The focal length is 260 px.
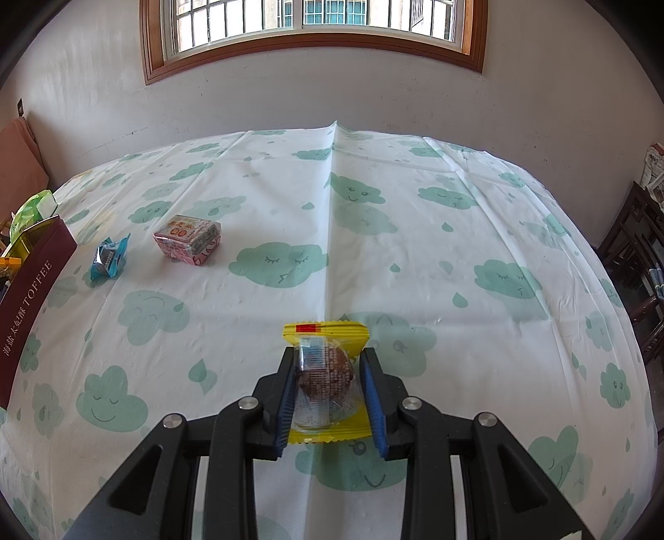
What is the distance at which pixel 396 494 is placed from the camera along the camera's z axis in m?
0.09

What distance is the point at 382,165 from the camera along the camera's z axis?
0.29 m

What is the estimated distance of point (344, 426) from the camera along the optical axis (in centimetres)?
9.9

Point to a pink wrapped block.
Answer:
[189, 239]

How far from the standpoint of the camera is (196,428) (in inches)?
2.60

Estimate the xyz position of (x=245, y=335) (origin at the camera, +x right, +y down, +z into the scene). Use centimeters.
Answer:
(-4.6, 2.7, 13.9)

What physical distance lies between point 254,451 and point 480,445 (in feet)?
0.22

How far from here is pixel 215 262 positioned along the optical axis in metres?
0.18

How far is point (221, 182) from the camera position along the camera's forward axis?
10.42 inches

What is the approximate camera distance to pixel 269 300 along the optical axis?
156mm

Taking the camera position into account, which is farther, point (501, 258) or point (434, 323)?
point (501, 258)

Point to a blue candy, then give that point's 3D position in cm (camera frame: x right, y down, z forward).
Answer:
(109,260), at (-18.2, -2.3, 15.5)

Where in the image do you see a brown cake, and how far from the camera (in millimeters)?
(328,378), 100 millimeters

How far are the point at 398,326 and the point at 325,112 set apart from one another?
1059 mm

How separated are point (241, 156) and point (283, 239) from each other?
0.21m

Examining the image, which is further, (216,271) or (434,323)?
(216,271)

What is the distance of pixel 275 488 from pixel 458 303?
0.15 metres

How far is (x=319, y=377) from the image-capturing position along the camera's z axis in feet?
0.33

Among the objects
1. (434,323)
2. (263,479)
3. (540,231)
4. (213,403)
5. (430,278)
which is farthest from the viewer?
(540,231)

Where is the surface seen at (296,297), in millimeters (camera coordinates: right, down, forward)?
(-18, 6, 157)
